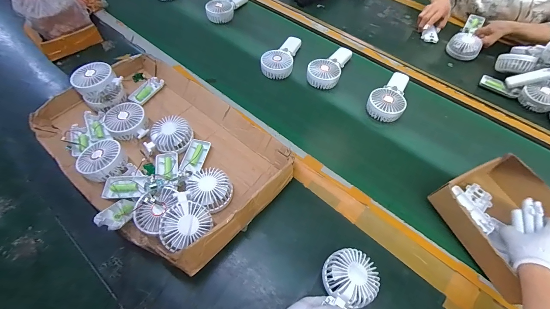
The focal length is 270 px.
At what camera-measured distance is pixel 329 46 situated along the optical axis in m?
0.813

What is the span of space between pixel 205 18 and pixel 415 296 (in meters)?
0.938

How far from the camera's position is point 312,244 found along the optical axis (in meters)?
0.512

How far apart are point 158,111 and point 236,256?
1.335 feet

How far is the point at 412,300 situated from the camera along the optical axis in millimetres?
452

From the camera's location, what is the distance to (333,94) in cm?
72.8

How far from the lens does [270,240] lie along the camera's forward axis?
1.680 feet

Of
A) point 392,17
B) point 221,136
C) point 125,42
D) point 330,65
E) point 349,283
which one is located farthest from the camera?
point 392,17

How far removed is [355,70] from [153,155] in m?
0.580

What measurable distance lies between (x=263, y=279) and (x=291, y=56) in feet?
1.876

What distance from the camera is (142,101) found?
67.1 centimetres

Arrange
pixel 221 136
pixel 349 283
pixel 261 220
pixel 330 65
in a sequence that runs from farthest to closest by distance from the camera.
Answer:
pixel 330 65
pixel 221 136
pixel 261 220
pixel 349 283

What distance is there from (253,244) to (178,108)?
384 mm

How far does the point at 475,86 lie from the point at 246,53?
648 mm

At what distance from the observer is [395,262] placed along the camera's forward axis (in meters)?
0.486

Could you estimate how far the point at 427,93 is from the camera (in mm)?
722

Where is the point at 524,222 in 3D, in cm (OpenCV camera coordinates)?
(42.2, 11.5, 45.5)

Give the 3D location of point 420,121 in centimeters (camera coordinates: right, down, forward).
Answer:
(37.1, -8.5, 68.6)

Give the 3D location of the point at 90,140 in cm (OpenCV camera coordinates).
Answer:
(-39.7, -3.0, 57.9)

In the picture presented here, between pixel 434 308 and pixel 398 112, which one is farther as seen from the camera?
pixel 398 112

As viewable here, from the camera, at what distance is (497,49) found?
87.4cm

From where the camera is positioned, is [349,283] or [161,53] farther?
[161,53]
